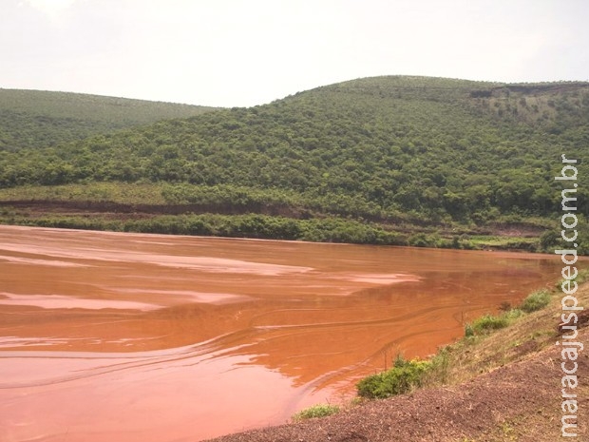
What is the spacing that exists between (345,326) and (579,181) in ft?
175

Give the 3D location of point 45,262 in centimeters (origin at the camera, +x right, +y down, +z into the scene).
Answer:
(-1197, 201, 2577)

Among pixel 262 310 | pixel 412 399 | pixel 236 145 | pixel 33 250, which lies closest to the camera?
pixel 412 399

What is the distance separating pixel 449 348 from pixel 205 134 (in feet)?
191

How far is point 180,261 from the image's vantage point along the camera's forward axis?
3016 centimetres

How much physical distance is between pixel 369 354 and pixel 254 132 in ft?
193

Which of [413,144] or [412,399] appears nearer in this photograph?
[412,399]

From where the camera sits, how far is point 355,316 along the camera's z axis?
64.1ft

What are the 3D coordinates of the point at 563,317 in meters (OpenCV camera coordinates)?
(6.19, 2.23, 12.34)

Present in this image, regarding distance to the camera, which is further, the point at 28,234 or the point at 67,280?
the point at 28,234

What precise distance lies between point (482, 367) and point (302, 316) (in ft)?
27.3

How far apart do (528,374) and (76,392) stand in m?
8.50

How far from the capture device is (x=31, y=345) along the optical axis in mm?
13156

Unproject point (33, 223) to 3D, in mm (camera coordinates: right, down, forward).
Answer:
(-22181, 242, 45656)

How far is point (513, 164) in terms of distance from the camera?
228 ft

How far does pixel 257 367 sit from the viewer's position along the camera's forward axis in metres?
13.1

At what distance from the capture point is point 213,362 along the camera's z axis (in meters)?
13.1

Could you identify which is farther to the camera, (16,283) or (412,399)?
(16,283)

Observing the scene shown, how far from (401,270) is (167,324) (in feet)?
68.3

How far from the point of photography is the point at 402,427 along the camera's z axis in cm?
746

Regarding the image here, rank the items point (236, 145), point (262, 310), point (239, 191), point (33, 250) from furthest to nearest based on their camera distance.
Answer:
point (236, 145), point (239, 191), point (33, 250), point (262, 310)

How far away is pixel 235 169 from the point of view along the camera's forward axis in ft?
201

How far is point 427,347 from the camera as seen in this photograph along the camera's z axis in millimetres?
15812
